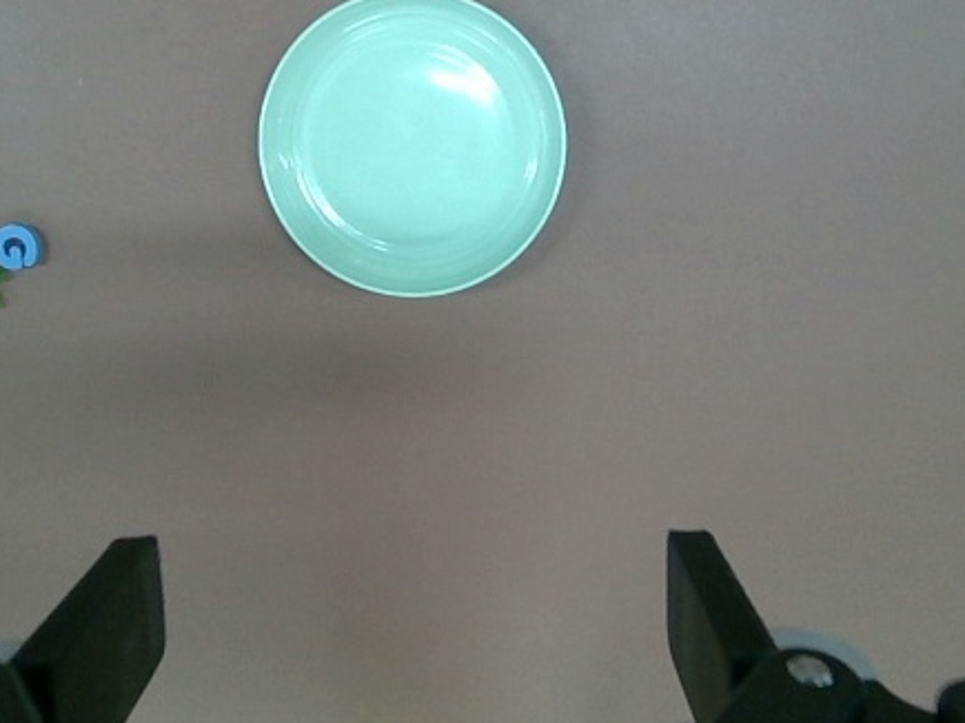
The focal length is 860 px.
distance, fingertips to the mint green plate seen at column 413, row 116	43.1 cm
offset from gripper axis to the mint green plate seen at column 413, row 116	left 2.3 cm and up 9.1 cm
